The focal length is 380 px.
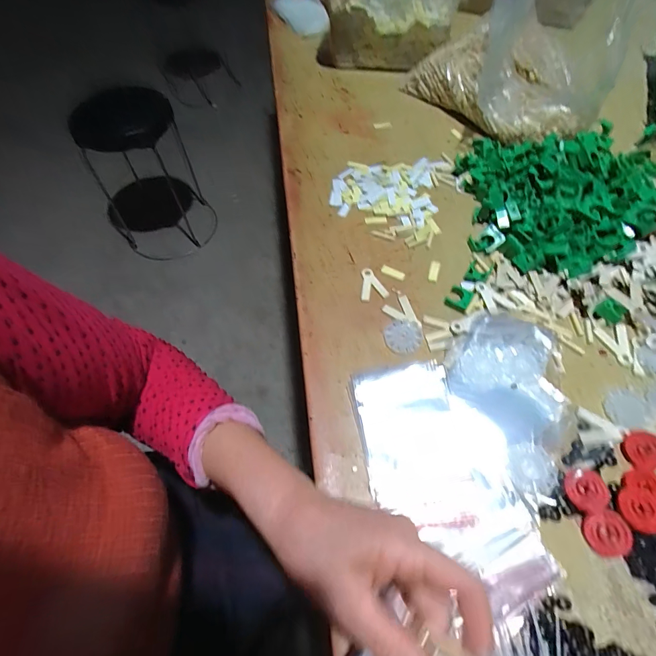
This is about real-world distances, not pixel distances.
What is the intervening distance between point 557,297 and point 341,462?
0.963 feet

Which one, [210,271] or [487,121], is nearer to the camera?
[487,121]

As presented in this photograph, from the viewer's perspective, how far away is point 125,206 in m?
1.37

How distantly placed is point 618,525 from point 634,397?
0.410 feet

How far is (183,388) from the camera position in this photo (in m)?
0.33

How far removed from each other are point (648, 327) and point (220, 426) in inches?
16.98

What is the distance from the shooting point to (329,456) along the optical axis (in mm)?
332

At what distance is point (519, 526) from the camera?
0.29 m

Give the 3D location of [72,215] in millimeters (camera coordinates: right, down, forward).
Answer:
(-885, -389, 1307)

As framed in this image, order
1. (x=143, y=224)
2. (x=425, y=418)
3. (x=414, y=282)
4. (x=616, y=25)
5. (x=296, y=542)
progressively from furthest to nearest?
1. (x=143, y=224)
2. (x=616, y=25)
3. (x=414, y=282)
4. (x=425, y=418)
5. (x=296, y=542)

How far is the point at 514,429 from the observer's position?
336 millimetres

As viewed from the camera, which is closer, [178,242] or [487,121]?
[487,121]

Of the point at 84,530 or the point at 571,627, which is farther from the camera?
the point at 571,627

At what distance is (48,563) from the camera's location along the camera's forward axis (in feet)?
0.66

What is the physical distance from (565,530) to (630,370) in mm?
174

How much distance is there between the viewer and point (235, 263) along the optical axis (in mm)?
1421

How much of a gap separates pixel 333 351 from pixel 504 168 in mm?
341

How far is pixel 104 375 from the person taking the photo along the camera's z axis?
28.1 centimetres

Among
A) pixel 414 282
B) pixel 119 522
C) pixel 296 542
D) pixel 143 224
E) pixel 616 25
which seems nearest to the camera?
pixel 296 542

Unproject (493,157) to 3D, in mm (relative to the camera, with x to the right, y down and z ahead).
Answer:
(224, -230, 511)

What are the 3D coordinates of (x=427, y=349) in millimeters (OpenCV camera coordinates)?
(101, 22, 384)

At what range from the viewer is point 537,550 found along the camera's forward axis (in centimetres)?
28.6

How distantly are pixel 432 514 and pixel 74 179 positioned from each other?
1446mm
